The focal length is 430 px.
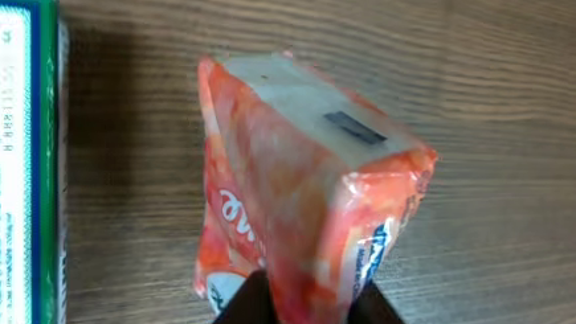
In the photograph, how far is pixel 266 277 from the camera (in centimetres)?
8.8

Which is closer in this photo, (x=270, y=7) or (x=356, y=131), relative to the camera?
(x=356, y=131)

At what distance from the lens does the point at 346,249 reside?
0.228ft

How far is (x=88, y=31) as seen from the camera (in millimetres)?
118

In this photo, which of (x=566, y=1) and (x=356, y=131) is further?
(x=566, y=1)

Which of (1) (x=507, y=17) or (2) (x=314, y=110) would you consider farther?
(1) (x=507, y=17)

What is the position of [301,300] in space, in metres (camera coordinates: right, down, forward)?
(0.002, 0.024, 0.075)

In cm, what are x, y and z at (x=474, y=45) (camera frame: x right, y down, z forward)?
(8.3, -5.2, 18.3)

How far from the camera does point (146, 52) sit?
0.126m

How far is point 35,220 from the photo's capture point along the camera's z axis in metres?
0.092

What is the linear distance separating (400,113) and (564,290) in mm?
168

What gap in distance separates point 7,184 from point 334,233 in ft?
0.220

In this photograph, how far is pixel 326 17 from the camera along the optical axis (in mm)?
149

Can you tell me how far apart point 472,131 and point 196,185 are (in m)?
0.126

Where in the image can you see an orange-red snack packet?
(314, 201)

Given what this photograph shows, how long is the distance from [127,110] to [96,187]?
24 mm

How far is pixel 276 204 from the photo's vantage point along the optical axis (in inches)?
3.05

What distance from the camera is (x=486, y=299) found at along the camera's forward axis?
21.5 centimetres
